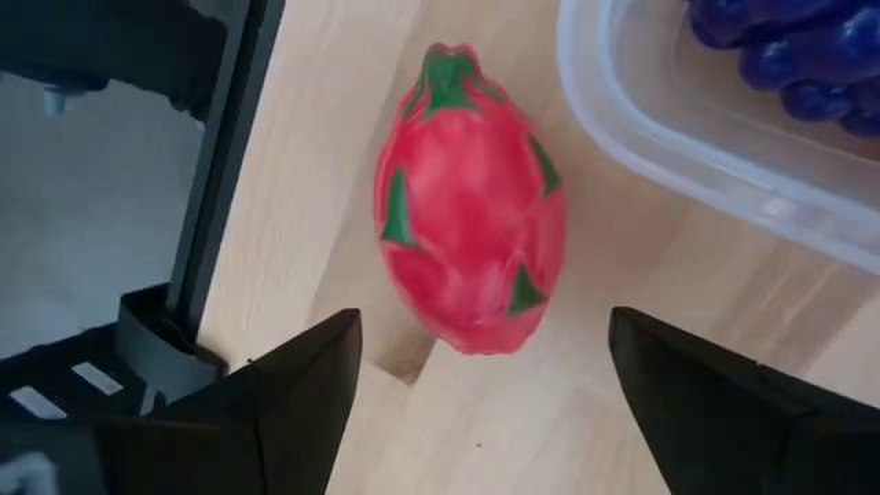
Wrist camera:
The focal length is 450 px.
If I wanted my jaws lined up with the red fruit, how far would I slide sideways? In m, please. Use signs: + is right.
-0.005

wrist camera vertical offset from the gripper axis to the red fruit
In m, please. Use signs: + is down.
-0.032

